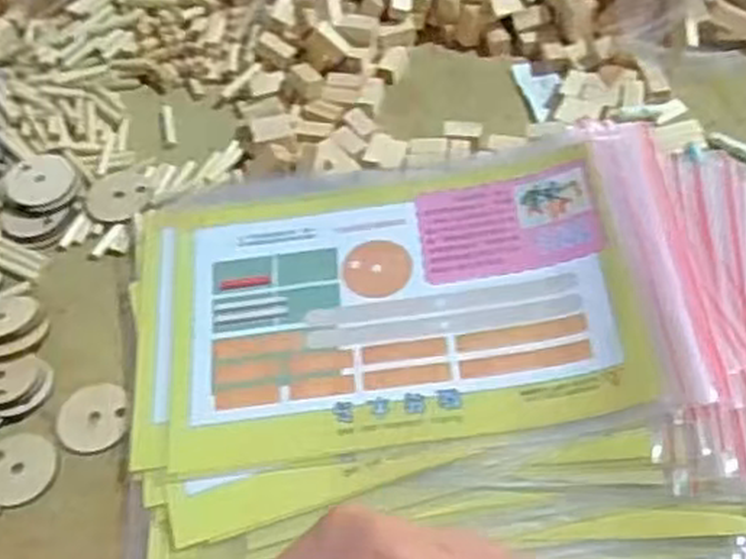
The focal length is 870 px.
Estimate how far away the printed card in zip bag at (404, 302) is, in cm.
40.5
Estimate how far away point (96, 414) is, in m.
0.40
